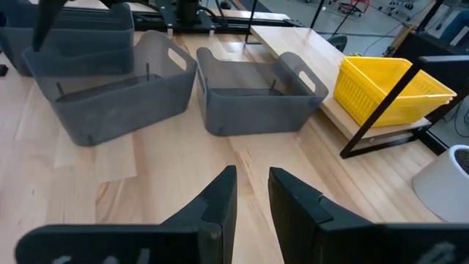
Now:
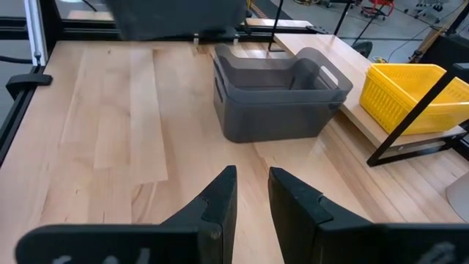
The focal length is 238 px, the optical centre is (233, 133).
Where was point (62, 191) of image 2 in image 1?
[16, 192]
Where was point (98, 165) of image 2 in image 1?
[59, 162]
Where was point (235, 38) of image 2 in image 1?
[211, 29]
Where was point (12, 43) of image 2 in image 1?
out of view
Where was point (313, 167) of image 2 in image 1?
[287, 160]
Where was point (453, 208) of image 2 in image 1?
[418, 197]
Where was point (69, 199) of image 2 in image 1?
[24, 200]
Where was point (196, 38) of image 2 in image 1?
[170, 29]
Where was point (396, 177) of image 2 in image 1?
[367, 169]
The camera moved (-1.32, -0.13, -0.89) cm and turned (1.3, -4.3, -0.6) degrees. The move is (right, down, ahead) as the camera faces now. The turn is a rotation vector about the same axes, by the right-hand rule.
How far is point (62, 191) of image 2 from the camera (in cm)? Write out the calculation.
In image 1: (16, 192)
Lens distortion: small
Without the rotation = (16, 192) rotated by (-1.3, 4.3, 0.6) degrees = (45, 192)
Parallax in x = 45 - 62 = -17 px
Pixels from centre = 45 - 233 = -188 px
Depth = (focal length * move right - pixels from centre * move ahead) / parallax = (238 * (-1.32) - (-188) * (-0.89)) / (-17) = (-314.16 - 167.32) / (-17) = -481.48 / (-17) = 28.3 cm
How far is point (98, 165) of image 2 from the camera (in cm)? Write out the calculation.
In image 1: (59, 162)
Lens distortion: small
Without the rotation = (59, 162) rotated by (-1.3, 4.3, 0.6) degrees = (84, 164)
Parallax in x = 84 - 98 = -14 px
Pixels from centre = 84 - 233 = -149 px
Depth = (focal length * move right - pixels from centre * move ahead) / parallax = (238 * (-1.32) - (-149) * (-0.89)) / (-14) = (-314.16 - 132.61) / (-14) = -446.77 / (-14) = 31.9 cm
